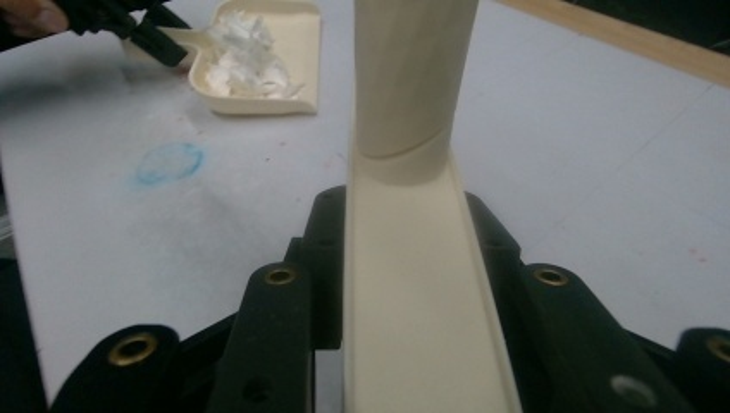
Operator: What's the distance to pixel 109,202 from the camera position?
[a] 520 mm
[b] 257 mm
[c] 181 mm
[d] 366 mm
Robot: b
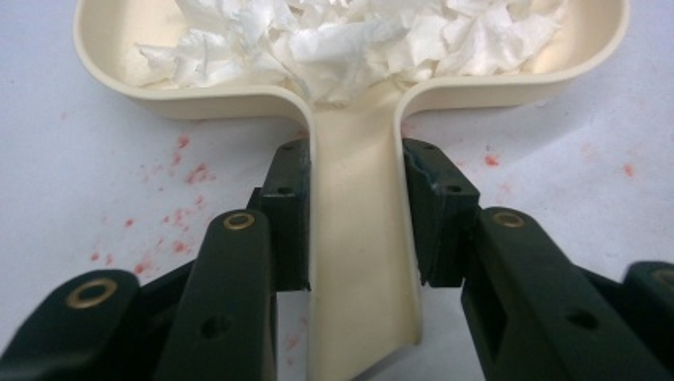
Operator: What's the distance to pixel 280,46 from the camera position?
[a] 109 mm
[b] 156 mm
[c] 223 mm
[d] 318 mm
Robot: a
